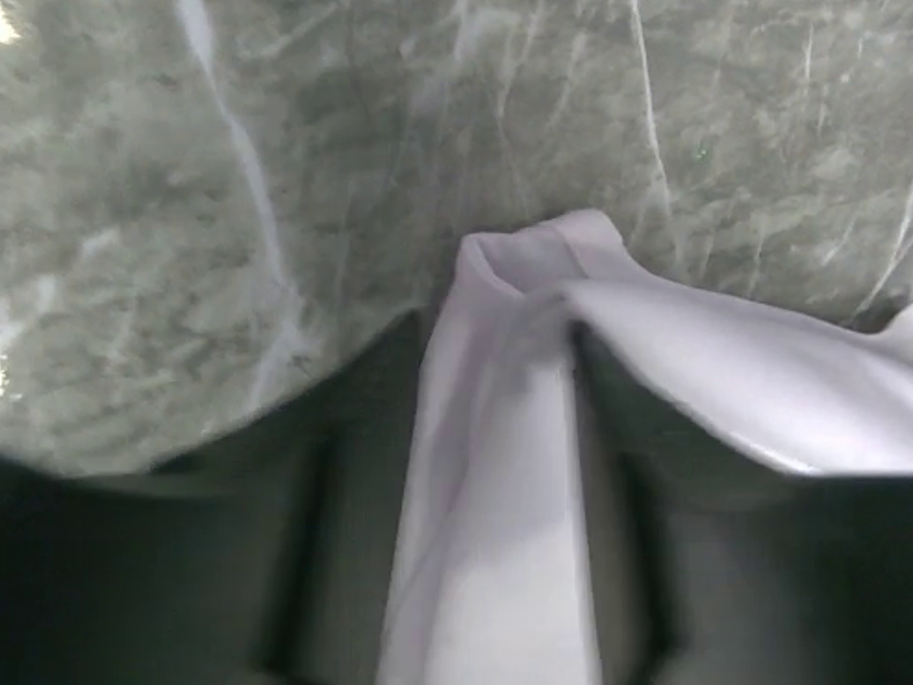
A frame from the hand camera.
Measured at the fingertips, my distance to the little white cloth at x=510, y=456 is 0.042 m.
